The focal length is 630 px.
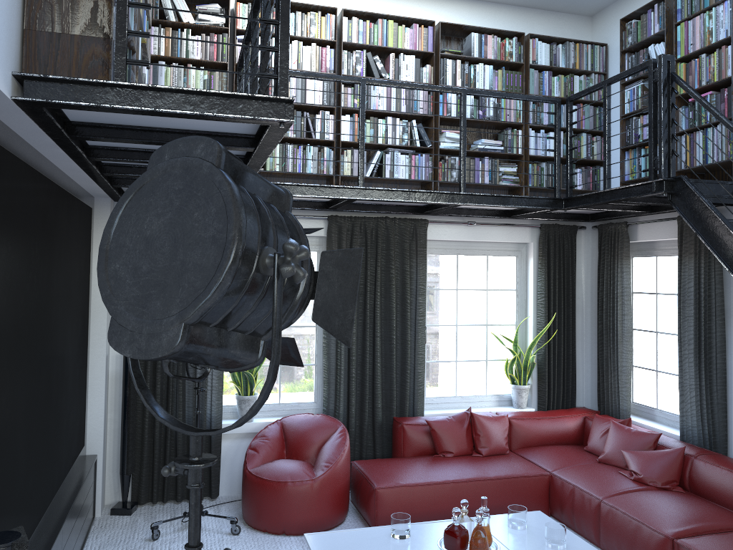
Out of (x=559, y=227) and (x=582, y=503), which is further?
(x=559, y=227)

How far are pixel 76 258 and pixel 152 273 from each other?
11.4 feet

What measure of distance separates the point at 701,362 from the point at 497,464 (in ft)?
5.74

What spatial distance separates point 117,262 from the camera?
1.08 metres

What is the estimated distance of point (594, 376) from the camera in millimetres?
6271

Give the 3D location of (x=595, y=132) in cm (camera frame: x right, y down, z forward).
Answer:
(223, -114, 618)

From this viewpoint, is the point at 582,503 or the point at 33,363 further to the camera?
the point at 582,503

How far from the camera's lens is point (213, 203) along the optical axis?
39.9 inches

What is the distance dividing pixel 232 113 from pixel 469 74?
3900 millimetres

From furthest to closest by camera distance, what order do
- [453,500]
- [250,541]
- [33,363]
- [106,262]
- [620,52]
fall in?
[620,52]
[453,500]
[250,541]
[33,363]
[106,262]

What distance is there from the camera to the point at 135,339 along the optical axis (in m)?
1.01

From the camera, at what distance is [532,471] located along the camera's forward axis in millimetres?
4964

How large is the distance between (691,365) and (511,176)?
219cm

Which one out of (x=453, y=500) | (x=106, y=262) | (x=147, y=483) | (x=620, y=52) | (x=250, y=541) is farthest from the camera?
(x=620, y=52)

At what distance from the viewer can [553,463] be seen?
5.12m

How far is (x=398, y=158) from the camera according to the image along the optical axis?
556 cm

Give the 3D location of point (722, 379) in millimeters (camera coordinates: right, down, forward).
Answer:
(2648, 969, 4717)

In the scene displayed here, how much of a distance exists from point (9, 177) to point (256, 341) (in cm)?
193

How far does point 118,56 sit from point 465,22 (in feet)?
14.8

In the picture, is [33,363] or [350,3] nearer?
[33,363]

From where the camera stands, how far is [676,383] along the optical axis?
17.8ft

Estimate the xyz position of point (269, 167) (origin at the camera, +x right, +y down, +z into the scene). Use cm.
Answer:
(-80, -68, 525)

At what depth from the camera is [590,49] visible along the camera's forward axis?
6.14m
